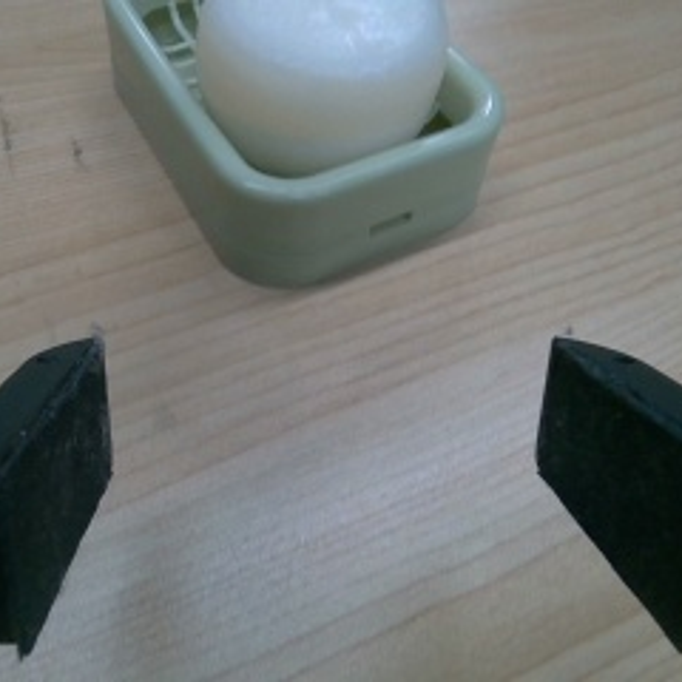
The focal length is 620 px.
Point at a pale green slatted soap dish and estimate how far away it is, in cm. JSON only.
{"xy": [296, 231], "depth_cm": 15.6}
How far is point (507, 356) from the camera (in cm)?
16.2
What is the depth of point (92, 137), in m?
0.204
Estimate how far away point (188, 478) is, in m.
0.142
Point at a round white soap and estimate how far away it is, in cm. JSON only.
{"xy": [319, 66], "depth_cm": 14.4}
